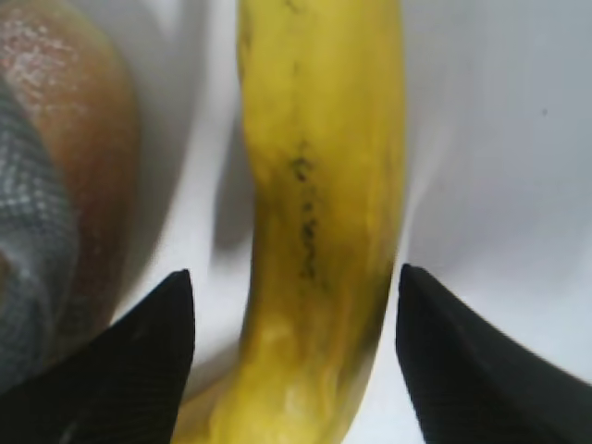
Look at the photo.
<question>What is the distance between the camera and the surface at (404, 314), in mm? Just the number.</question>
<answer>111</answer>
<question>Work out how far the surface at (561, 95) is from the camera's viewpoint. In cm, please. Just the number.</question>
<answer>12.0</answer>
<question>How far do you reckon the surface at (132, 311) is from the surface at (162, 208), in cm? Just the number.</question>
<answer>6.3</answer>
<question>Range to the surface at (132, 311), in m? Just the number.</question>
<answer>0.095</answer>
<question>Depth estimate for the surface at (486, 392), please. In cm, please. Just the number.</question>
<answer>7.0</answer>
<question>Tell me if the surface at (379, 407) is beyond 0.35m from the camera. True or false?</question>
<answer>False</answer>
